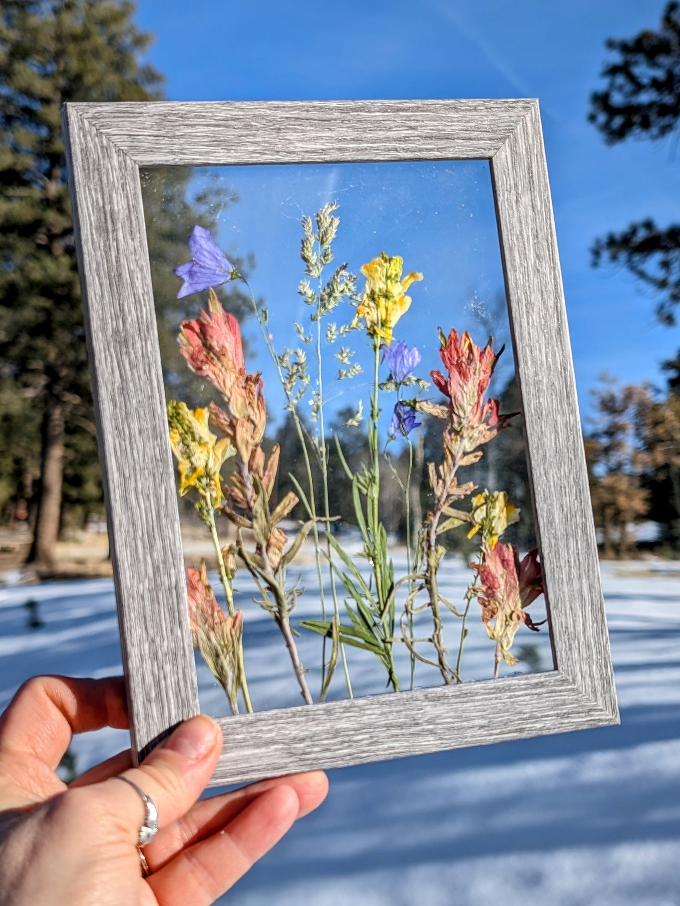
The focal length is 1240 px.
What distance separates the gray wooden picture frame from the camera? 38.2 cm
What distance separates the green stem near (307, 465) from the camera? 41.0 cm
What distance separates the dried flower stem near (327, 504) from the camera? 41.3 cm
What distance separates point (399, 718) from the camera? 39.2 cm
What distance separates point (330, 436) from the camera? 41.3 cm
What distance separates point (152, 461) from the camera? 38.3 cm
